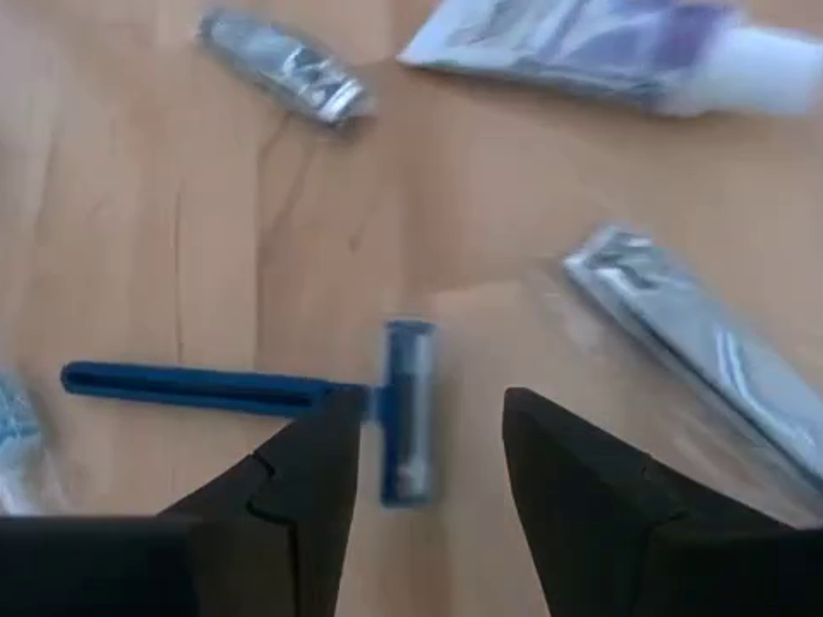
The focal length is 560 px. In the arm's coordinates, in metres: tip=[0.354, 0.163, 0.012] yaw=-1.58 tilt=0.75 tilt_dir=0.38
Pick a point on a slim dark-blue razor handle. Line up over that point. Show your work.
Slim dark-blue razor handle: at (251, 393)
Where the gripper would land: (469, 421)
Offset right in the picture ≈ -0.057 m
Offset up in the picture ≈ 0.008 m
Picture right, in the arm's axes = (cos(yaw), sin(yaw)) = (cos(-1.58), sin(-1.58)) = (-0.009, -1.000)
Picture up, in the arm's axes = (-sin(yaw), cos(yaw)) = (1.000, -0.009)
Move = offset right · picture right + offset up · picture up = -0.057 · (-0.009, -1.000) + 0.008 · (1.000, -0.009) = (0.009, 0.057) m
Goal = tip + move = (0.354, 0.163) + (0.009, 0.057) = (0.363, 0.220) m
Distance to move = √(0.009² + 0.057²) = 0.058 m
Already lined up (within 0.02 m)? 0.058 ≥ 0.02, so no
